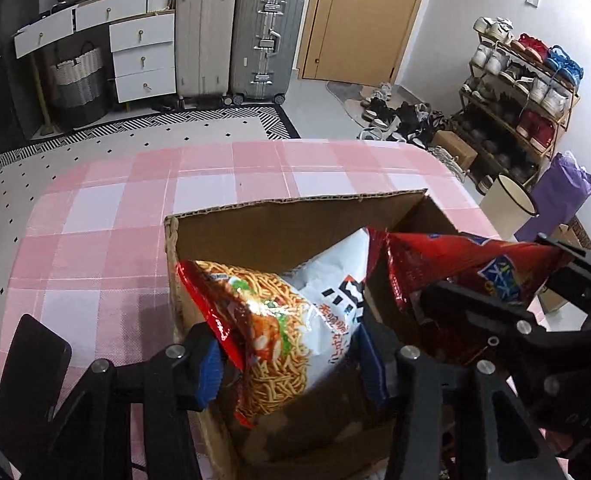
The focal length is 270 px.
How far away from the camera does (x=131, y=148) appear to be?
1.000 meters

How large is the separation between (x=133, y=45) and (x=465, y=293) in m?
1.528

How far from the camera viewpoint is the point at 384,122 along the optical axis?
4.676 feet

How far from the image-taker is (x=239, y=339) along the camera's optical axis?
0.279 feet

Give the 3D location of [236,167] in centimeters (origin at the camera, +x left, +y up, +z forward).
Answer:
(7.8, 9.5, 33.3)

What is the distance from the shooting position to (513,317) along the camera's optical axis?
0.078m

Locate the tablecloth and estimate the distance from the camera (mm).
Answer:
[129,203], 266 mm

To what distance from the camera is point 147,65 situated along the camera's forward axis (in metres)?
0.995

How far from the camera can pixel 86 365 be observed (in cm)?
15.4

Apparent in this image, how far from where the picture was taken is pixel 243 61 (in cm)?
116.0

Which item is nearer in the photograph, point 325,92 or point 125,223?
point 125,223

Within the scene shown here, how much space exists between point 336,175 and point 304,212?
20.5 cm

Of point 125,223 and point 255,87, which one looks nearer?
point 125,223

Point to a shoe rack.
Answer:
(518,104)

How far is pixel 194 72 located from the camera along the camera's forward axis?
1129 mm

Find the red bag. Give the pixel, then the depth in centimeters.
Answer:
(453, 264), 10.4 centimeters

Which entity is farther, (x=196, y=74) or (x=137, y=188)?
(x=196, y=74)

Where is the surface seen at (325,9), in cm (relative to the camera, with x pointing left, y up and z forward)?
(-21.9, 163.8, 135.0)

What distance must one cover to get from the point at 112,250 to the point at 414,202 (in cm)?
29.0

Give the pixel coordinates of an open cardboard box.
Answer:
(284,217)

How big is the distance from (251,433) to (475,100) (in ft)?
5.674
